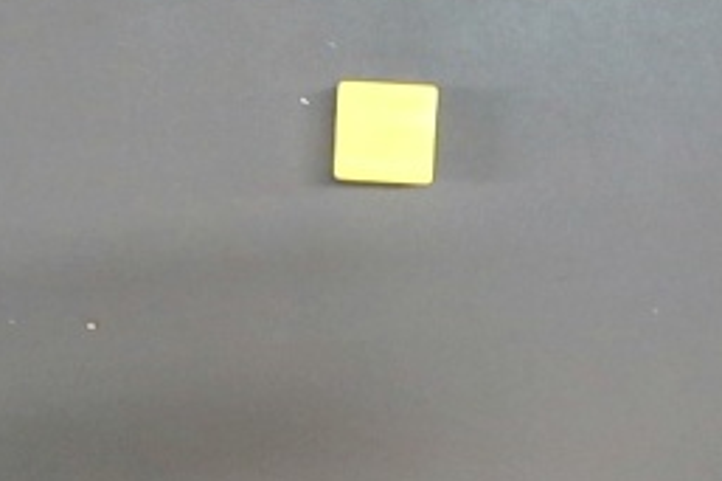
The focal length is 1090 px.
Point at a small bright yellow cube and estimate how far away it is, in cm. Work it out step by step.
Position in the image: (383, 144)
Edge pixels: (386, 82), (386, 184)
Apparent span = 184 - 82 = 102 px
Physical span ≈ 5.0 cm
Distance from the camera = focal length * physical span / apparent span = 1090 * 5.0 / 102 = 53.4 cm
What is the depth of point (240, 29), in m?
0.580
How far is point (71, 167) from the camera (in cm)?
59.3
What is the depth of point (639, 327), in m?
0.603
